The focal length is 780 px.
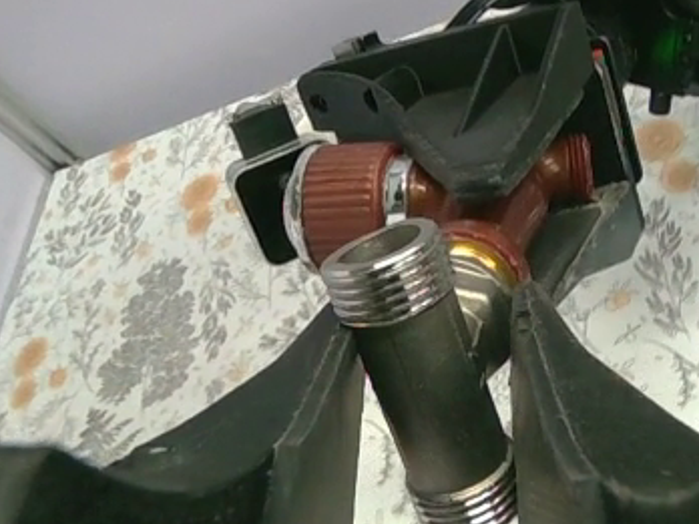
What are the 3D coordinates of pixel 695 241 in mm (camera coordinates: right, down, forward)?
(233, -13, 501)

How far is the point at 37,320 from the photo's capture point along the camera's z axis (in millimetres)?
816

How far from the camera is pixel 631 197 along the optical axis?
22.2cm

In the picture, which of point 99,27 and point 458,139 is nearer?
point 458,139

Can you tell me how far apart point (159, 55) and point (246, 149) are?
2.063 feet

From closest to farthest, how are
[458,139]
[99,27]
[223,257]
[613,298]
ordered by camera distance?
[458,139], [613,298], [223,257], [99,27]

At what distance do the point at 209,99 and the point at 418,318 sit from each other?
2.782ft

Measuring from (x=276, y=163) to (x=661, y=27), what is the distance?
0.574ft

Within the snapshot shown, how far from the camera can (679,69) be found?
1.053 ft

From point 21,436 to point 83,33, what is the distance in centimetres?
41.7

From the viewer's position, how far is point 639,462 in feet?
0.227

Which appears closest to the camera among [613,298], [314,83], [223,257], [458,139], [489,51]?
[458,139]

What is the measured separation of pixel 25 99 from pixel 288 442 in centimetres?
95.6

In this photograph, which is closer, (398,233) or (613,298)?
(398,233)

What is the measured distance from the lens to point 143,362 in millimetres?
704

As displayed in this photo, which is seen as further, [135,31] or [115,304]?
[135,31]

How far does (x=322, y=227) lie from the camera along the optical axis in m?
0.208

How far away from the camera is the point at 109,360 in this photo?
0.729 m

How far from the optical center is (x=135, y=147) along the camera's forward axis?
907mm

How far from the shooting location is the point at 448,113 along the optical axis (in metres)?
0.213

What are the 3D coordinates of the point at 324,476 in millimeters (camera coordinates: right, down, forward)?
(-2, 22, 83)

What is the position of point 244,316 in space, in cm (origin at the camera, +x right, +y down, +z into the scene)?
(-8.6, 4.4, 67.4)

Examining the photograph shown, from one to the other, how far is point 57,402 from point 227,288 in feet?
0.600
